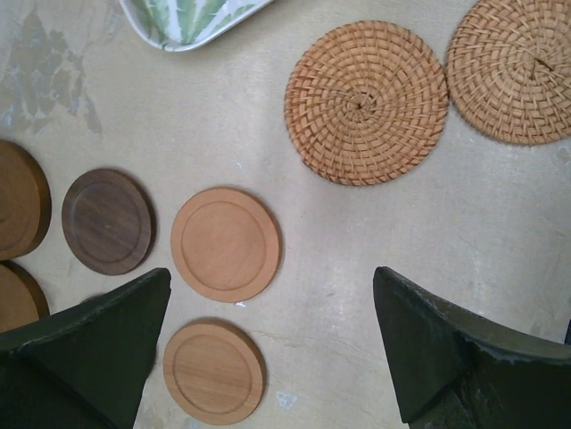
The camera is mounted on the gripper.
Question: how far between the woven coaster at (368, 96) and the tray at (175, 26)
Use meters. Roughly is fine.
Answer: 0.15 m

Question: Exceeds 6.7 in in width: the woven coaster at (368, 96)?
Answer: no

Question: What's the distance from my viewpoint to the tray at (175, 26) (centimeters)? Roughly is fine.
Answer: 26 cm

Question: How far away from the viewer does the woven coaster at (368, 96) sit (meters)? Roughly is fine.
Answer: 0.23 m

